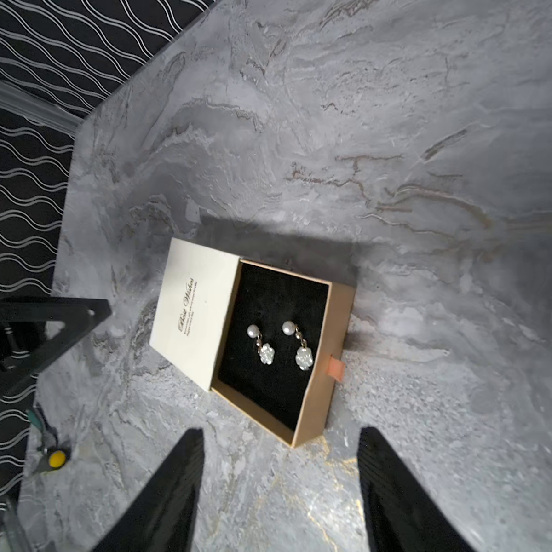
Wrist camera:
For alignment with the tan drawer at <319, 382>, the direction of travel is right.
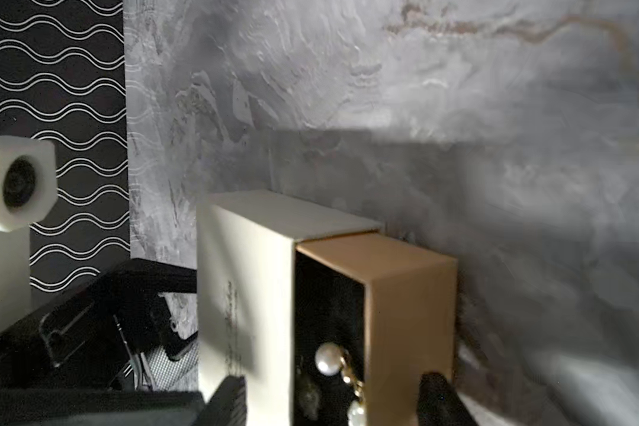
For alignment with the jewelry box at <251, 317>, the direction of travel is left.
